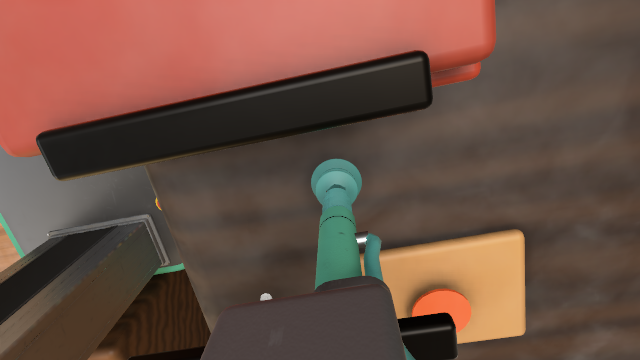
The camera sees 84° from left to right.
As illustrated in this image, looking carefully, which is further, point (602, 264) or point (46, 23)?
point (602, 264)

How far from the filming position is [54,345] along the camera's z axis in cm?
54.8

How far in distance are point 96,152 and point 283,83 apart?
3.20 inches

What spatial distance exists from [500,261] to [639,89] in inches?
5.71

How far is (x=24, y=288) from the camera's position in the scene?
0.634 metres

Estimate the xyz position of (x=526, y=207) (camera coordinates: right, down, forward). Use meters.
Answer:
(0.153, 0.020, 0.265)

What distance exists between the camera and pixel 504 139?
0.247 m

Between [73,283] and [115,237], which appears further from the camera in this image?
[115,237]

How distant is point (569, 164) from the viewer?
9.92 inches

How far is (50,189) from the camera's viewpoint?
0.827 metres

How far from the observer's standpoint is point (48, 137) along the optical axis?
0.143 metres

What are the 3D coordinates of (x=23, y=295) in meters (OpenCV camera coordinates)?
(-0.508, 0.198, 0.611)

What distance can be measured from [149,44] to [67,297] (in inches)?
24.31

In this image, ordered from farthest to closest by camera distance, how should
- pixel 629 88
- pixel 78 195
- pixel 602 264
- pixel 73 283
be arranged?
pixel 78 195 → pixel 73 283 → pixel 602 264 → pixel 629 88

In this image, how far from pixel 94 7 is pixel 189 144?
0.062 m

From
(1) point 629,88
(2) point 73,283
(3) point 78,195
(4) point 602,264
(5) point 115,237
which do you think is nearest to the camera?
(1) point 629,88

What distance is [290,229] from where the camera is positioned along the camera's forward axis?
0.912 feet

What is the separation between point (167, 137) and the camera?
141mm

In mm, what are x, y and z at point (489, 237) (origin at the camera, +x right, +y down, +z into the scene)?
(126, 43, 264)

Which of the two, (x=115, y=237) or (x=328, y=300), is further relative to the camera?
(x=115, y=237)

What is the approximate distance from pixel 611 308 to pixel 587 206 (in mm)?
102

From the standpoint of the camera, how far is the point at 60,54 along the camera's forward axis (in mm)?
142

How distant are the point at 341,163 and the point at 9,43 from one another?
6.53 inches
